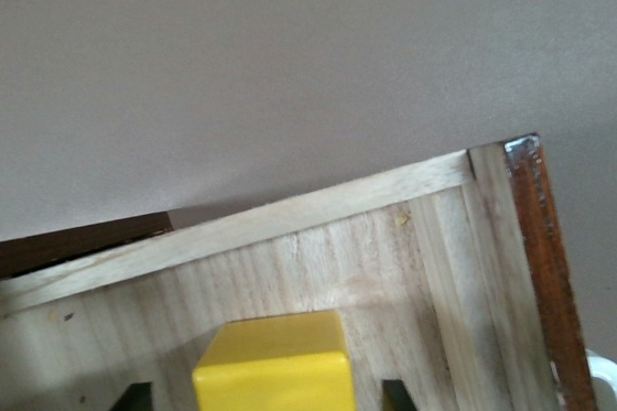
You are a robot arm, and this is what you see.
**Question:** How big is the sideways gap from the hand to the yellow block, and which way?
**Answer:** right 0.4 cm

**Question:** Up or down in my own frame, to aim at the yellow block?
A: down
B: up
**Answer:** B

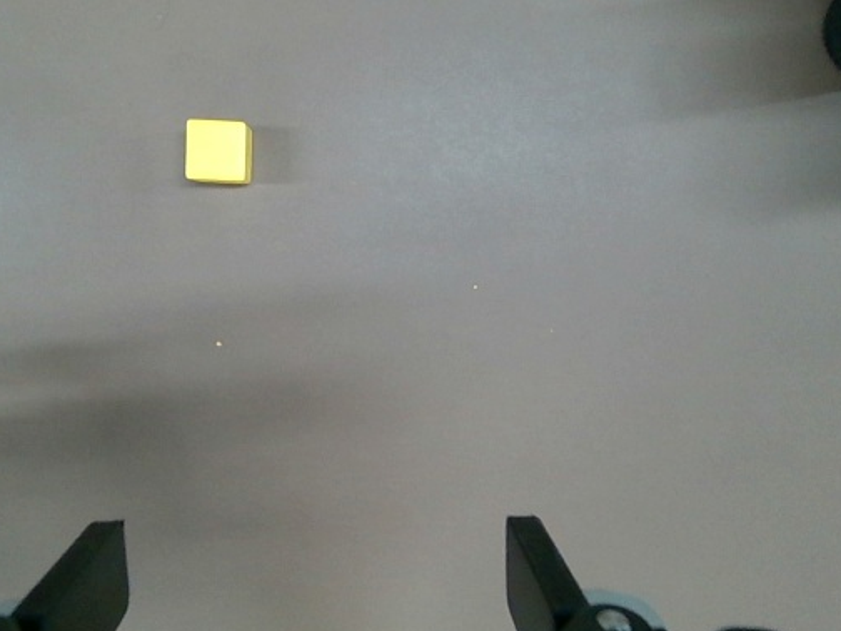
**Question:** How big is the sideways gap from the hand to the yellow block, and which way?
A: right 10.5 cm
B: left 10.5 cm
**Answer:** B

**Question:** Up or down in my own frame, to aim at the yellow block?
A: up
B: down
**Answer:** A

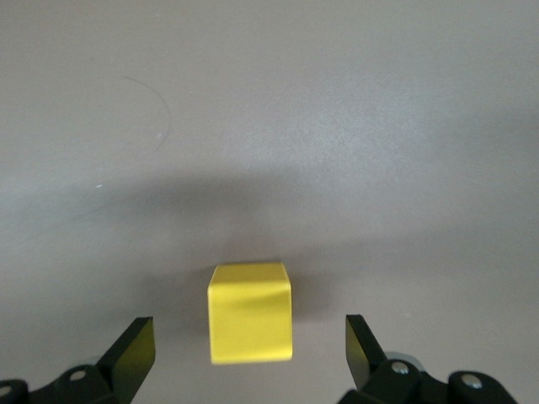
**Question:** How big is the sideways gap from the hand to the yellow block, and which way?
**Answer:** left 0.2 cm

